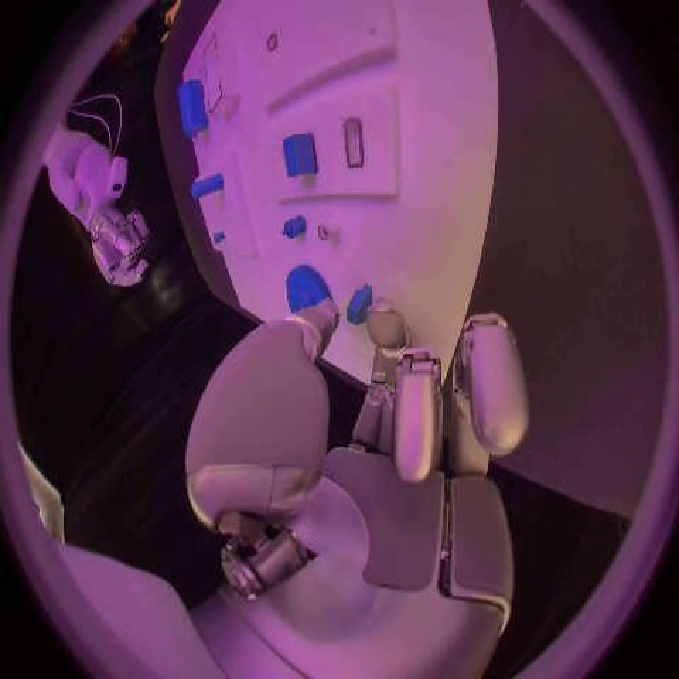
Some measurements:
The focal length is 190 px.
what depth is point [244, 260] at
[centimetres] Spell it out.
Twenty-seven centimetres

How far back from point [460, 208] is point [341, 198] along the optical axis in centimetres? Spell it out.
Four centimetres

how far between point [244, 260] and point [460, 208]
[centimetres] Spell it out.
Twenty-eight centimetres

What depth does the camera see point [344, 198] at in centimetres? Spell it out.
Thirteen centimetres

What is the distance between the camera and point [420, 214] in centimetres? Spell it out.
Ten centimetres

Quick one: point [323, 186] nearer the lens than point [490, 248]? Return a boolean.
False

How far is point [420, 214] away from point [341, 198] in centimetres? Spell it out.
Six centimetres

